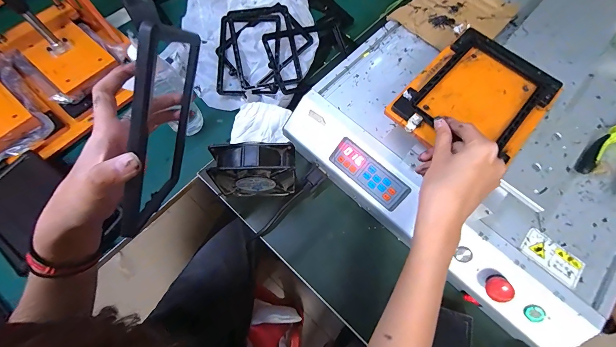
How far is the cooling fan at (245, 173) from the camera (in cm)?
43.7
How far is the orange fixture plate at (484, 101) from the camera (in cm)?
36.6
